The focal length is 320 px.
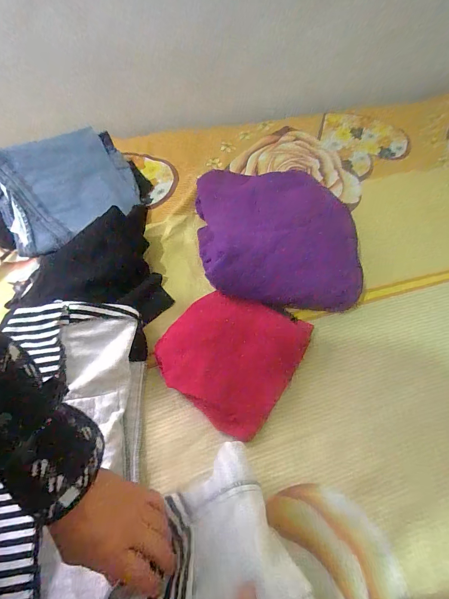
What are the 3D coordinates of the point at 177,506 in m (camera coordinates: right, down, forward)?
(-0.050, 0.222, 0.344)

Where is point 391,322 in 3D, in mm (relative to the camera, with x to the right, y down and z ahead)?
(281, 38, 539)

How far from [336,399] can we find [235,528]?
24.5 centimetres

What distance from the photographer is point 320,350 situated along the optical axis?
1.675 ft

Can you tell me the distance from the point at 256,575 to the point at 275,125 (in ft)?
2.823

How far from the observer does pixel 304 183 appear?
0.607m

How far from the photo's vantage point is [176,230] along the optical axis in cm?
62.9

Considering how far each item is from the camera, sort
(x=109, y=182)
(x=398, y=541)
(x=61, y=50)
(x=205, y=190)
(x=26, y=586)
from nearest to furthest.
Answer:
(x=26, y=586)
(x=398, y=541)
(x=109, y=182)
(x=205, y=190)
(x=61, y=50)

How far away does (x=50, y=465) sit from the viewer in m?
0.258

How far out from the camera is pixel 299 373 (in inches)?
19.42

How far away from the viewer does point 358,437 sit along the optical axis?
44.6cm

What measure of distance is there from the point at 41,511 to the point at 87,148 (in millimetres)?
612

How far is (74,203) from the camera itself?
577mm

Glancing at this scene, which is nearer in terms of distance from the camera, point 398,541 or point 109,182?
point 398,541

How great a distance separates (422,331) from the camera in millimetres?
531

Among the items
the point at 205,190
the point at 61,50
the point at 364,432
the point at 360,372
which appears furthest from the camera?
the point at 61,50

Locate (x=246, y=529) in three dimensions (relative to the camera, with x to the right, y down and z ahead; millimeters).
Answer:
(20, 210, 292)

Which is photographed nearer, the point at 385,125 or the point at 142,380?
the point at 142,380

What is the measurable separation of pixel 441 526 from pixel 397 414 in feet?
0.433

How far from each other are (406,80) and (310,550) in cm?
126.0

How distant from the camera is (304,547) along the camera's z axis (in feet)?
1.201

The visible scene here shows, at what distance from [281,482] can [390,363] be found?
250 mm

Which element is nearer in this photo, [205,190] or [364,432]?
[364,432]
